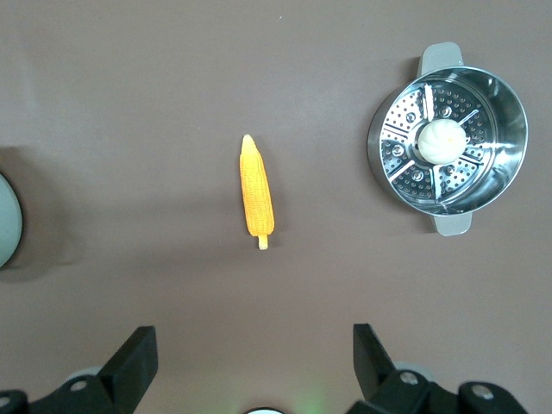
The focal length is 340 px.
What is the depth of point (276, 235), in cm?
63.5
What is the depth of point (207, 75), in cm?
58.5
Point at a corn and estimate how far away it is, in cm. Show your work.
Location: (257, 203)
Edge pixels: (247, 134), (264, 250)
Span in the image = √((264 − 247)² + (250 − 134)²) = 117 px
Physical span ≈ 20.9 cm
Distance = focal length × physical span / span in the image = 340 × 20.9 / 117 = 60.7 cm
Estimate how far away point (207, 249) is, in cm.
64.1
